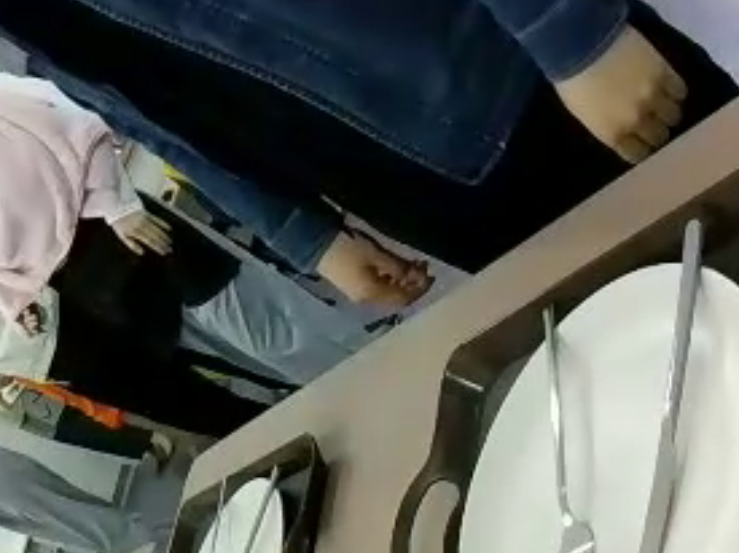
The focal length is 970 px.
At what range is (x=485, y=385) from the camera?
0.71 metres

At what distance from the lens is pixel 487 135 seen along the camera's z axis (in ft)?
2.65

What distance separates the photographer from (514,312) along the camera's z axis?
26.55 inches

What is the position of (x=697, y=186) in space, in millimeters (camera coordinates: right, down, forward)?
(204, -59, 584)

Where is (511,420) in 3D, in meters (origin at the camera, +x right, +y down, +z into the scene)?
(0.095, 0.093, 0.634)

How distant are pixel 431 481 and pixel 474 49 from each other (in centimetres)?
34.1

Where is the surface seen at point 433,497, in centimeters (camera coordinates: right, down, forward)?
(5.0, 16.2, 70.9)

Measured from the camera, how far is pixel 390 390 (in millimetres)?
859

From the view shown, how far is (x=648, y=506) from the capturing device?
1.613ft

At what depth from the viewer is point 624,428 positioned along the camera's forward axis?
1.778ft

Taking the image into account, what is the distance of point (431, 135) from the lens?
0.81 meters

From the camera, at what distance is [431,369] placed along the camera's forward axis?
807mm

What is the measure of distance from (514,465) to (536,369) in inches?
2.65

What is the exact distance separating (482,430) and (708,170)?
245 millimetres

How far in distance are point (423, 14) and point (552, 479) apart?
0.37 meters

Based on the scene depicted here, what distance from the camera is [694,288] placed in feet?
1.70
